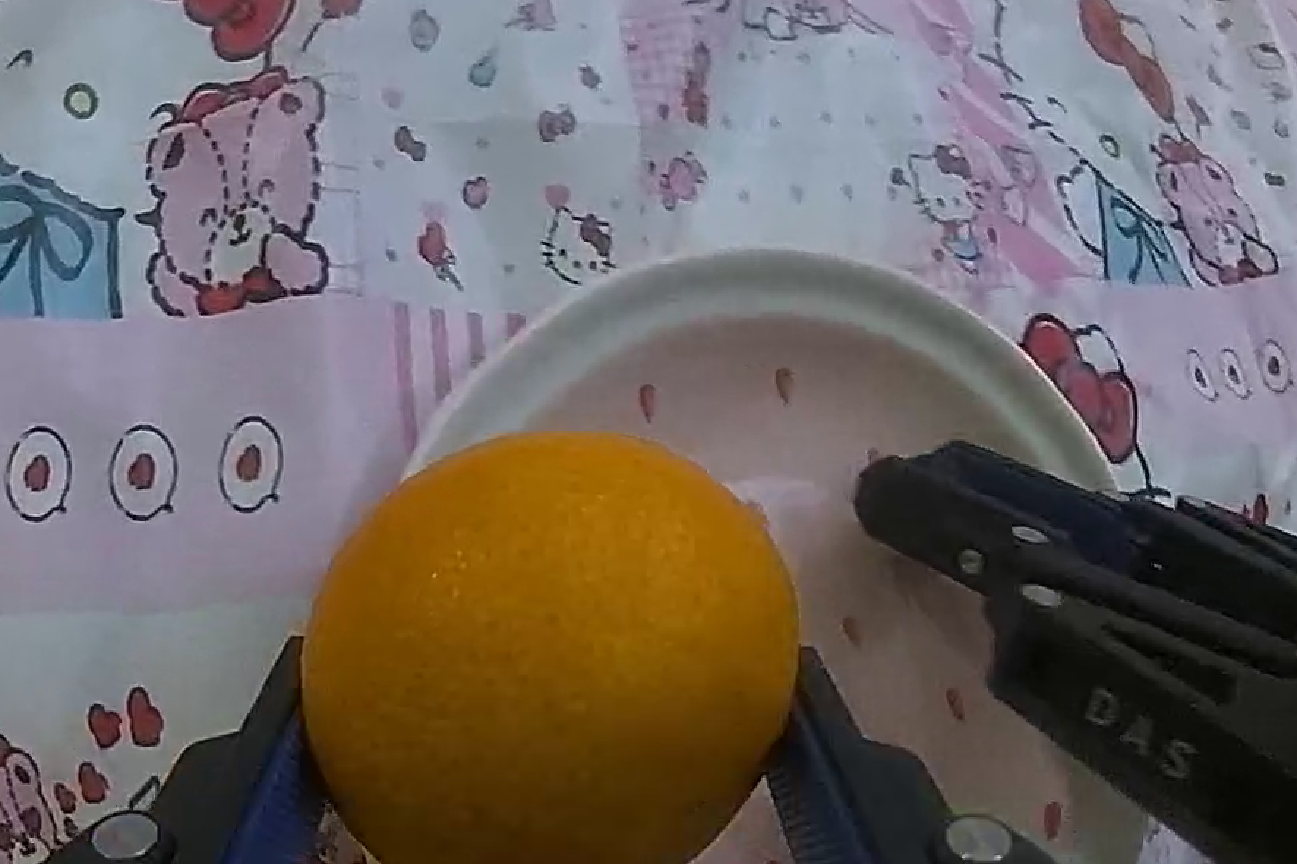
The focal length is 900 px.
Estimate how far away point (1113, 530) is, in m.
0.169
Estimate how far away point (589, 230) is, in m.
0.207
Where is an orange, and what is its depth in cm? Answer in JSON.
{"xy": [546, 667], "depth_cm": 8.6}
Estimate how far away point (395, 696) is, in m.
0.089
